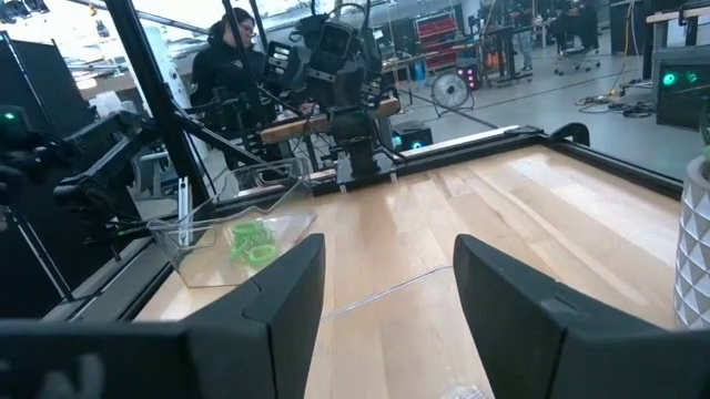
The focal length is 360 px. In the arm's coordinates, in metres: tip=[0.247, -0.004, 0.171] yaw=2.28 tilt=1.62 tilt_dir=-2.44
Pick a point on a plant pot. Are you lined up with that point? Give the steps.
Plant pot: pixel (691, 295)
Going straight down, the gripper lands: below the image
Gap right in the image ≈ 0.201 m
Gap up in the image ≈ 0.124 m
Image right, in the arm's axes = (cos(yaw), sin(yaw)) = (cos(2.28), sin(2.28)) = (-0.651, 0.759)
Image up, in the arm's axes = (-sin(yaw), cos(yaw)) = (-0.759, -0.651)
Move = gap right × image right + gap up × image up = 0.201 × (-0.651, 0.759) + 0.124 × (-0.759, -0.651) = (-0.225, 0.072) m
Target = tip + move = (0.247, -0.004) + (-0.225, 0.072) = (0.022, 0.068) m
Distance to move = √((-0.225)² + 0.072²) = 0.236 m
Lined up (within 0.02 m)? 0.236 ≥ 0.02, so no
